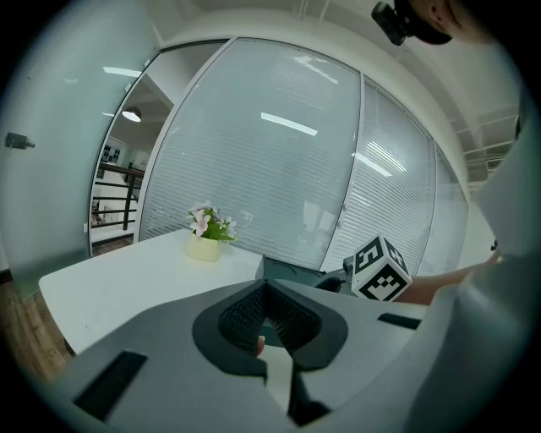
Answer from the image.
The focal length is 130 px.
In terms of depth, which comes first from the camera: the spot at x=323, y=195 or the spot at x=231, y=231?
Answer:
The spot at x=231, y=231
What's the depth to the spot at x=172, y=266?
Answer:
29.0 centimetres
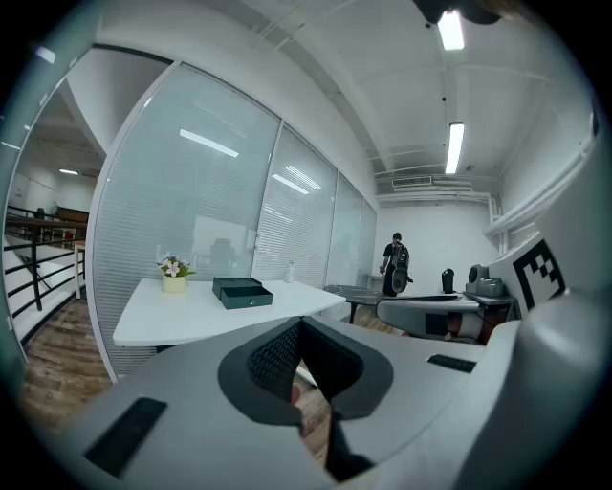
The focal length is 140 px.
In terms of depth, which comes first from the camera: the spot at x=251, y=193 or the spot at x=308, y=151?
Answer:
The spot at x=251, y=193
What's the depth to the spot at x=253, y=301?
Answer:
64.7 centimetres
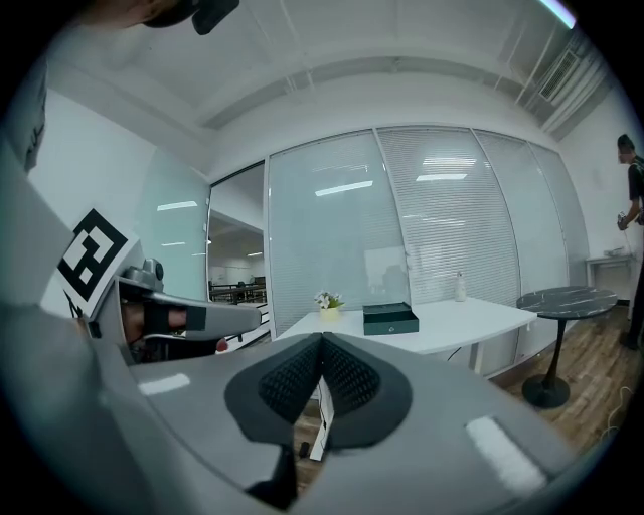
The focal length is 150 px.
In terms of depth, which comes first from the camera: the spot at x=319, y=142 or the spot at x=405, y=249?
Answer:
The spot at x=405, y=249
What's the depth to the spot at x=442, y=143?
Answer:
102.3 centimetres
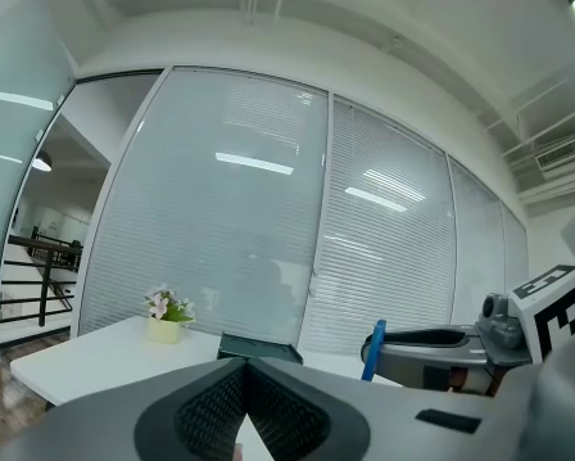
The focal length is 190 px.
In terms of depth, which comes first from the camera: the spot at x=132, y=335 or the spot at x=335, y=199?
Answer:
The spot at x=132, y=335
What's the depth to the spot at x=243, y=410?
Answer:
7.8 centimetres
